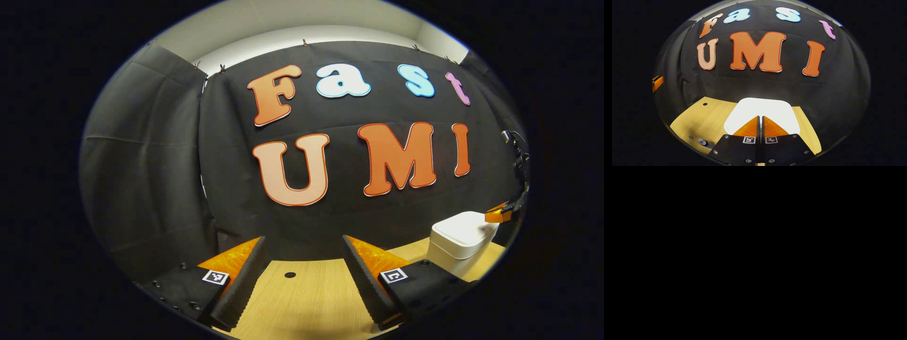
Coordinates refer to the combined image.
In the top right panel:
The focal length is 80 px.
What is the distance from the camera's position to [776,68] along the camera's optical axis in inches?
16.51

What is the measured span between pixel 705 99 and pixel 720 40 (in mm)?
688

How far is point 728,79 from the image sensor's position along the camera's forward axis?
1.706 ft

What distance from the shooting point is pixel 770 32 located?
31.1cm

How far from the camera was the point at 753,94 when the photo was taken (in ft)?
1.826

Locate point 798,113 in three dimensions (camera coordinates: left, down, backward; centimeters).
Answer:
(-32.9, 27.6, -52.9)

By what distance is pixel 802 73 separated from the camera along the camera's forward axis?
1.363 ft

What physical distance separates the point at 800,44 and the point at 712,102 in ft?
3.006

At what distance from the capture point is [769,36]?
1.059 ft

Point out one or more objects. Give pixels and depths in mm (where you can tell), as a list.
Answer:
- wooden desktop (703, 119): 375 mm
- pop can (703, 142)

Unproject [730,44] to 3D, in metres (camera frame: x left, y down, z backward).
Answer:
(0.189, -0.296, -0.381)

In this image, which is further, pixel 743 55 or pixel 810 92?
pixel 810 92

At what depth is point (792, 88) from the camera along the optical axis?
488 mm

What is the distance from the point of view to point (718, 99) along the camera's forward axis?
0.677 metres

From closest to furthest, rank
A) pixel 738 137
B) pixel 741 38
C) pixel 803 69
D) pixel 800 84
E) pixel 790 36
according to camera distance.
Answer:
pixel 738 137 → pixel 790 36 → pixel 741 38 → pixel 803 69 → pixel 800 84

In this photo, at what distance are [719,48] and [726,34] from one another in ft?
0.420

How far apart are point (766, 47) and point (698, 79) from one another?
76.6 centimetres

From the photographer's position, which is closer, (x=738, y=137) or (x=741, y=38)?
(x=738, y=137)
